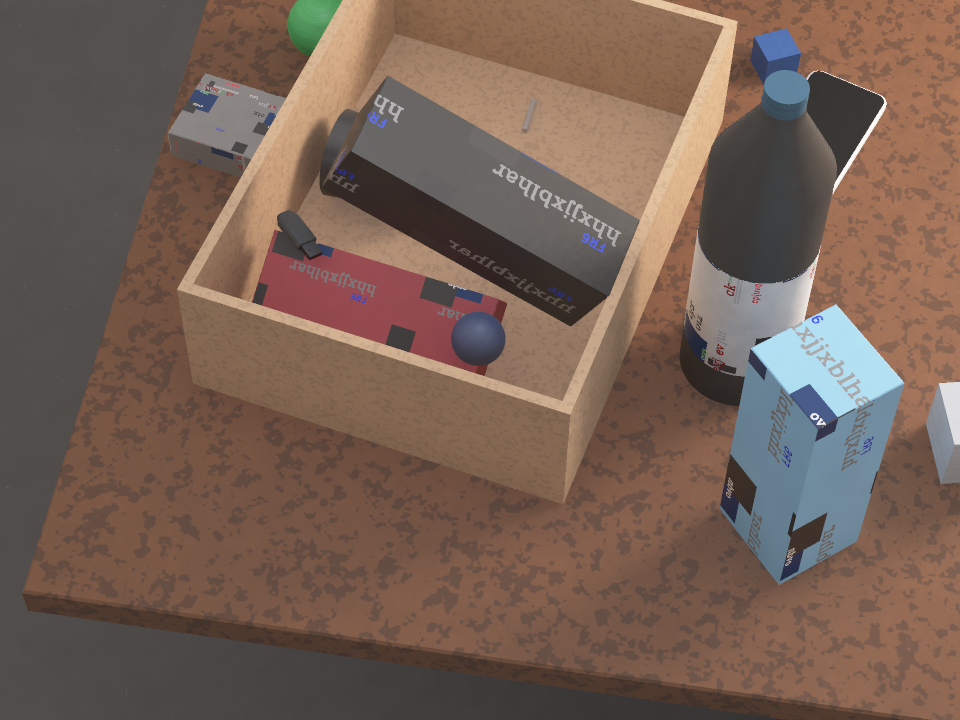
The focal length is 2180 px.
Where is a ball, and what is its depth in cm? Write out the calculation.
Position in the image: (478, 338)
Opposite edges: (451, 338), (505, 338)
Size in the image = 505 - 451 = 54 px
Physical size ~ 3.9 cm
Distance from the camera = focal length * physical size / size in the image = 2180 * 3.9 / 54 = 157.4 cm
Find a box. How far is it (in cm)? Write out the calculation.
Position in the image: (808, 442)
Opposite edges: (736, 423), (879, 466)
Size in the image = sqrt((879 - 736)**2 + (466 - 423)**2) = 149 px
Physical size ~ 10.2 cm
Distance from the camera = focal length * physical size / size in the image = 2180 * 10.2 / 149 = 149.2 cm
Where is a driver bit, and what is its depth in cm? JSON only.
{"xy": [529, 116], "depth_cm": 181.7}
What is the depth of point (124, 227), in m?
2.53
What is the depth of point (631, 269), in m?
1.59
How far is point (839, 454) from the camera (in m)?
1.46
